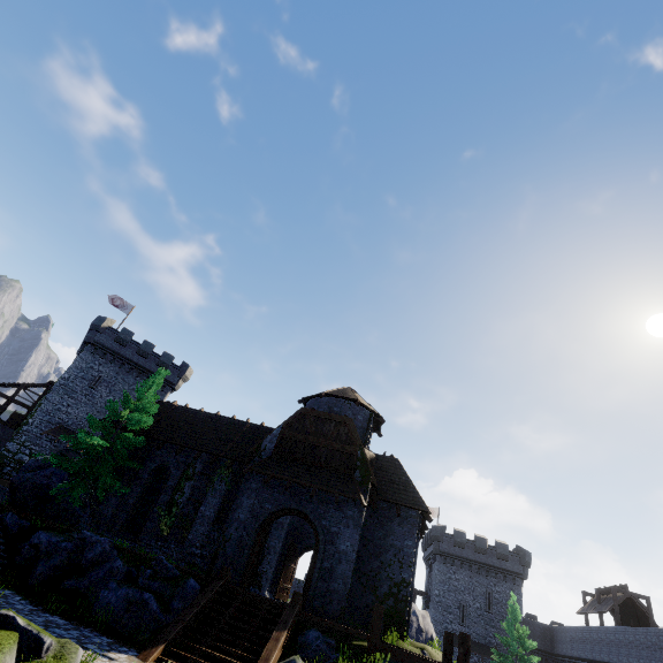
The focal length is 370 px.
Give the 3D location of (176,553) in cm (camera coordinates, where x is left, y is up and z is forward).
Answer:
(831, -1203, 1957)

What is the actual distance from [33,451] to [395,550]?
33625 mm

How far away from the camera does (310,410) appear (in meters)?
21.2

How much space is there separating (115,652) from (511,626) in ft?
130

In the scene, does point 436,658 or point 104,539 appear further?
point 436,658

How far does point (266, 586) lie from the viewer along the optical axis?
2307 centimetres

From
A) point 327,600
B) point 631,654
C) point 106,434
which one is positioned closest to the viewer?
point 327,600

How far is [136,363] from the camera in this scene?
4085 cm

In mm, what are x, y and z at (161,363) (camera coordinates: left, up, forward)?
(19568, -3938, 42215)

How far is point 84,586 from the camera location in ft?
41.5

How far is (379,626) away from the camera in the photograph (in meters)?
12.9

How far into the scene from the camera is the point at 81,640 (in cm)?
958

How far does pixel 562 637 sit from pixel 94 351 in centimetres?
5938

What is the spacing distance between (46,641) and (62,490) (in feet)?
46.7

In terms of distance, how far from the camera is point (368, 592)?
18.2 meters

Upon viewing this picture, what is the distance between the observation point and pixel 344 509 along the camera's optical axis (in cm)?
1783

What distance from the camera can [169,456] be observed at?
76.2 feet

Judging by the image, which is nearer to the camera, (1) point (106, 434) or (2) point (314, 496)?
(2) point (314, 496)

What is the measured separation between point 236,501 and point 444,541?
3889cm

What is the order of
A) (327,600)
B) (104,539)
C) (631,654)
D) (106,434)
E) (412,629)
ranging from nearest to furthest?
(104,539) < (327,600) < (106,434) < (412,629) < (631,654)

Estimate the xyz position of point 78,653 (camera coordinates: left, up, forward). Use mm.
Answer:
(5261, -6750, 7551)

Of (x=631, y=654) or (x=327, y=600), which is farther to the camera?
(x=631, y=654)

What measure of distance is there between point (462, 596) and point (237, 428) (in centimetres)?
3792
